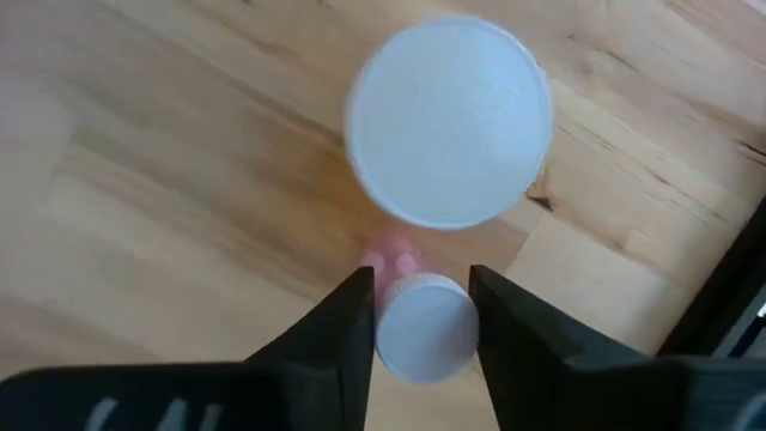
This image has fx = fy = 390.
How far away does the small cap at (x=426, y=331) sit from the point where this was shot? (Unit: centimetres) Round it. Don't use digits. Nine centimetres
Does the small cap at (x=426, y=331) measure less than 5 centimetres from side to side? True or false? True
